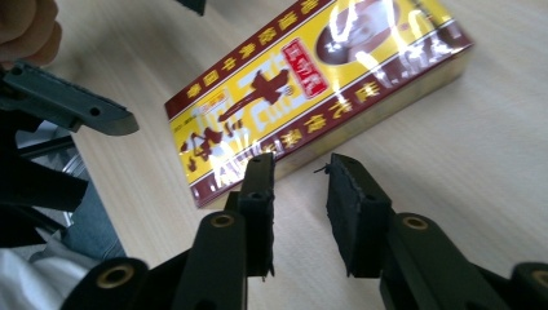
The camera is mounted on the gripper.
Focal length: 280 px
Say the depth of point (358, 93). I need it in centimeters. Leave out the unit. 10.2
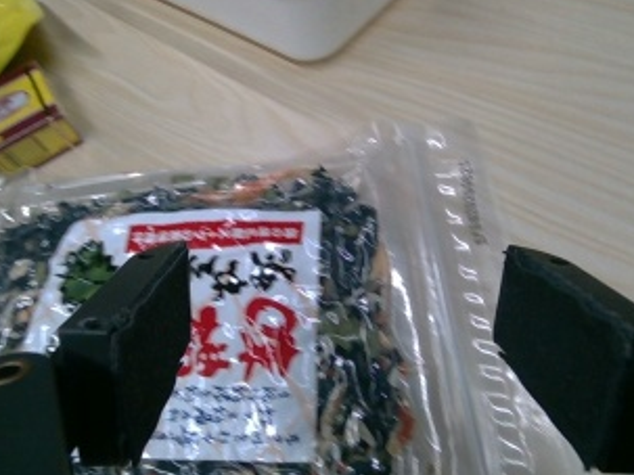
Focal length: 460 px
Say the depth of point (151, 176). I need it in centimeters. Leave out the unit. 22.0
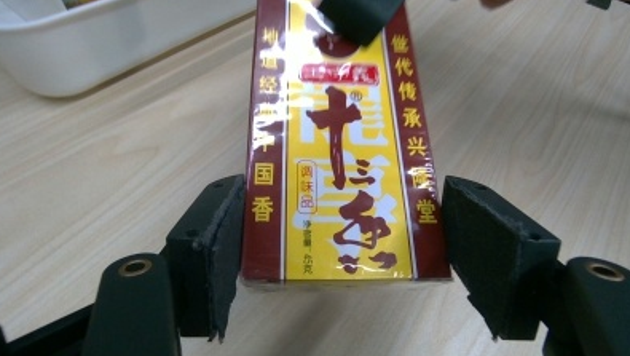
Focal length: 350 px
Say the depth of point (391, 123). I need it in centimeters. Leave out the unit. 9.9
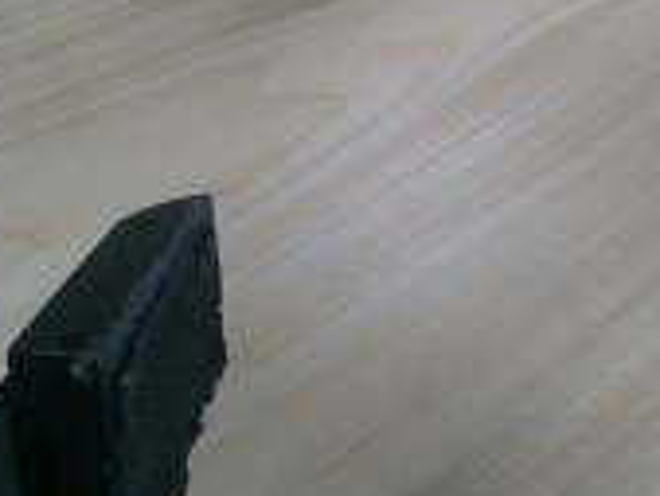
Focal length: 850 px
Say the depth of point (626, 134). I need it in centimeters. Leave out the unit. 22.2
